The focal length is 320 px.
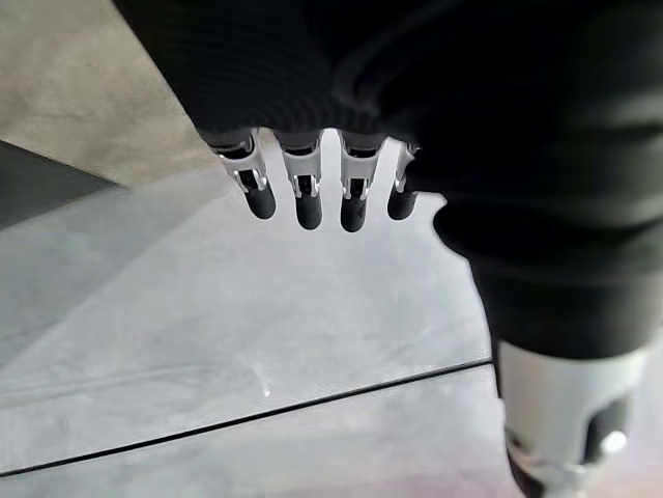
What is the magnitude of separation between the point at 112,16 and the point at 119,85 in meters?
0.040

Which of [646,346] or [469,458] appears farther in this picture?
[469,458]

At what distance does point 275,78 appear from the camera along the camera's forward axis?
6.6 centimetres

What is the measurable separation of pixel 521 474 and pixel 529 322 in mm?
59

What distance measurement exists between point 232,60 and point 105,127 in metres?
0.171

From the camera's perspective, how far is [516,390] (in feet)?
0.277

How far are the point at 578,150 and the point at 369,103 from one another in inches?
1.44

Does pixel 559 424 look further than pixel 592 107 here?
Yes

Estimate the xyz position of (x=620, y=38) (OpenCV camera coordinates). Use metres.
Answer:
(0.034, -0.028, 0.039)

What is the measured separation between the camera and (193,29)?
0.058 meters

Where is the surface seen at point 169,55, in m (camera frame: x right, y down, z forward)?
(-0.033, -0.041, 0.063)

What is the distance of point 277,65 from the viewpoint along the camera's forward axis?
63mm

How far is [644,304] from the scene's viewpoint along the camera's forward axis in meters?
0.060

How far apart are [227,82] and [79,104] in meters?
0.147

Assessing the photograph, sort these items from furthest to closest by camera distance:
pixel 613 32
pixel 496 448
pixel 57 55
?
pixel 496 448
pixel 57 55
pixel 613 32

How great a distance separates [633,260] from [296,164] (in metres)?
0.118

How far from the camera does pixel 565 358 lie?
0.071m

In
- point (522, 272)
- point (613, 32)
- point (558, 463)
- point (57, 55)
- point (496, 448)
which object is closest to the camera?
point (613, 32)

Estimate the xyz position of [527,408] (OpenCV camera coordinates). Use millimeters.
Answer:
(49, 36, 84)

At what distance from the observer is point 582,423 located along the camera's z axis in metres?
0.078

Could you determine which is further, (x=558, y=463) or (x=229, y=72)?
(x=558, y=463)

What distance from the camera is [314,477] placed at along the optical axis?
10.57 inches

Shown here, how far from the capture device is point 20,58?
0.417ft
